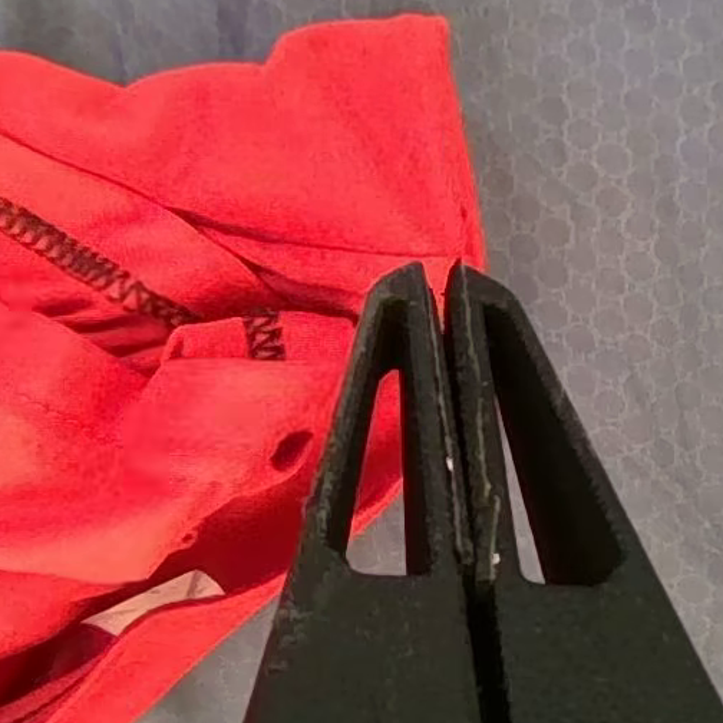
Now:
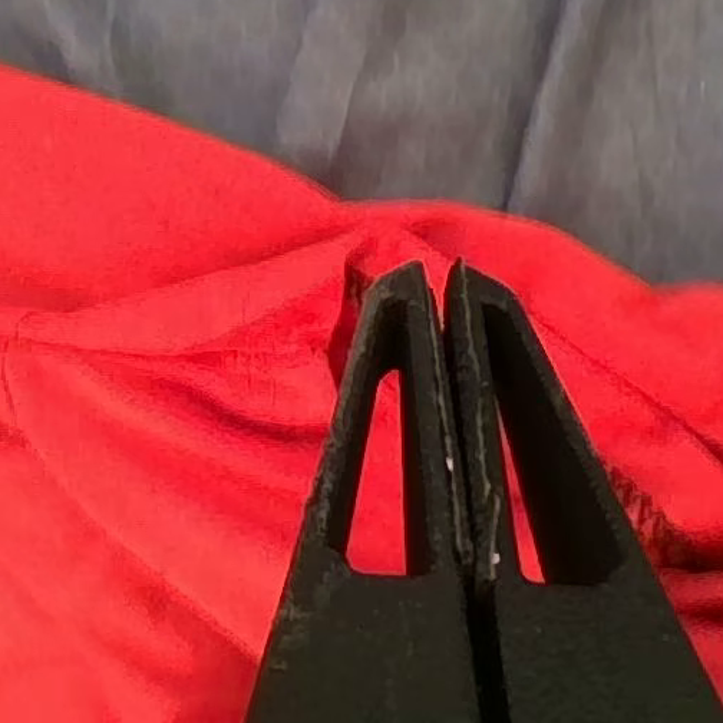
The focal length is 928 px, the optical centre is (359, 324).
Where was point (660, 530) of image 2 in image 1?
[144, 299]
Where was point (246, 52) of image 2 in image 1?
out of view
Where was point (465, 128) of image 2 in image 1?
out of view
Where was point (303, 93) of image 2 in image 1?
out of view
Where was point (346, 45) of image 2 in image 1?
out of view
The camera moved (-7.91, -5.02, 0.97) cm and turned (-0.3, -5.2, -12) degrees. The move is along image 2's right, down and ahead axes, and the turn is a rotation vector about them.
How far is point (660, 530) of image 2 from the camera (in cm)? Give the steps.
Match in image 1: (144, 299)
Lens distortion: small
Without the rotation = (144, 299) rotated by (0.3, 5.2, 12) degrees = (241, 260)
Parallax in x = 241 - 660 = -419 px
Pixels from centre = 241 - 359 = -118 px
Depth = (focal length * move right - pixels from centre * move ahead) / parallax = (928 * (-7.91) - (-118) * 0.97) / (-419) = (-7340.48 - (-114.46)) / (-419) = -7226.02 / (-419) = 17.2 cm
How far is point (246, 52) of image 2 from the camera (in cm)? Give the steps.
Match in image 1: out of view, so can't triangulate
Depth by eye ~ 20.4 cm
